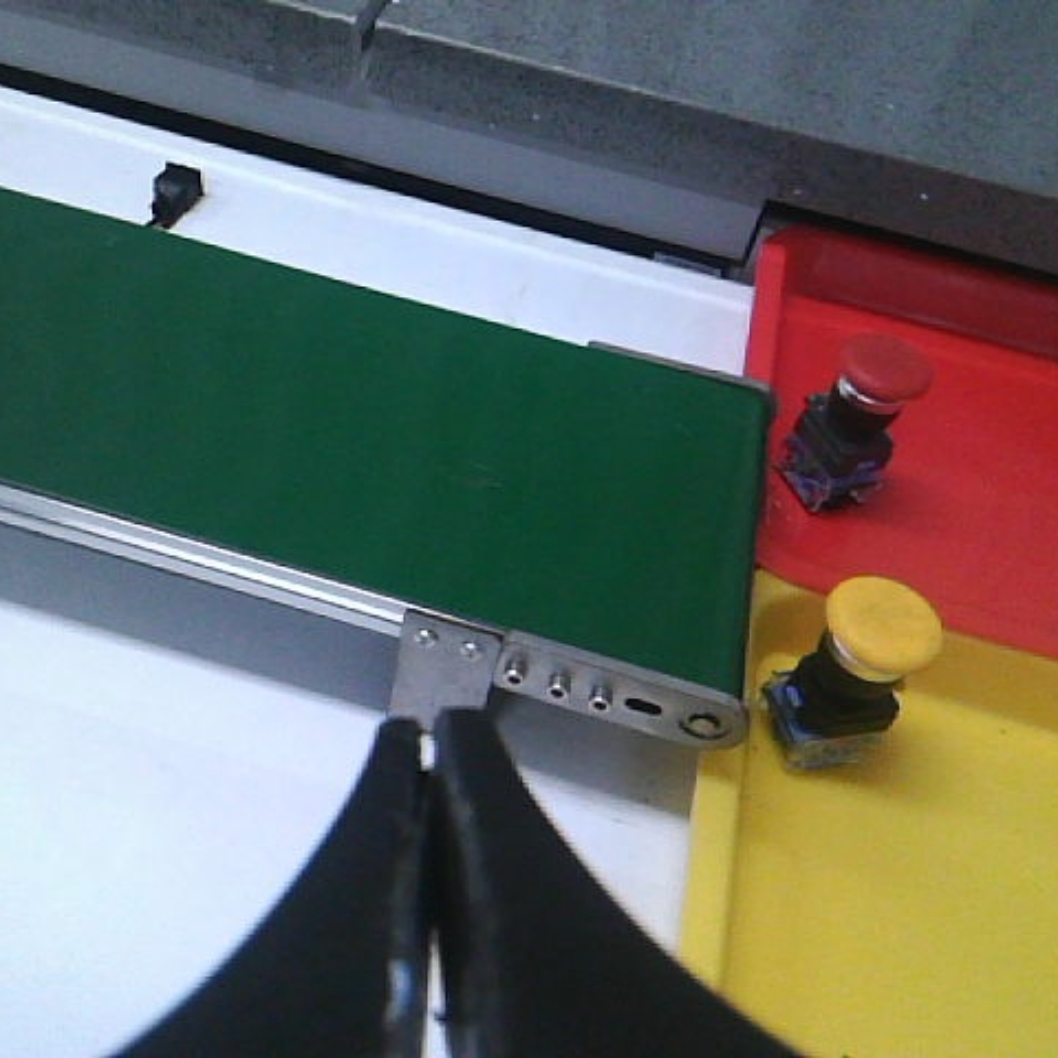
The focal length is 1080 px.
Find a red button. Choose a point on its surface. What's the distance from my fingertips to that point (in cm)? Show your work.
Where the fingertips would meet: at (455, 801), depth ≈ 11.7 cm
Red button: at (882, 364), depth ≈ 44.2 cm
Ahead = object depth - fingertip depth = 44.2 - 11.7 = 32.5 cm
Right of the fingertips ≈ 18.1 cm
Down from the fingertips ≈ -8.8 cm
Total distance = √(ahead² + right² + down²) = √(32.5² + 18.1² + (-8.8)²) = 38.2 cm
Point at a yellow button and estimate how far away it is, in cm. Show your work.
Pixel: (887, 629)
Edge pixels: (866, 575), (902, 675)
Apparent size = √((902 - 866)² + (675 - 575)²) = 106 px
Physical size ≈ 3.6 cm
Depth = focal length · physical size / apparent size = 1080 · 3.6 / 106 = 36.7 cm
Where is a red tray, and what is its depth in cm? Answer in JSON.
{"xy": [1003, 512], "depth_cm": 50.2}
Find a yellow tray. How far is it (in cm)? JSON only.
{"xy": [931, 898], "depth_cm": 37.4}
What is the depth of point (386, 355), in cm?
42.6
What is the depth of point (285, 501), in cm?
37.2
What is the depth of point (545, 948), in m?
0.071
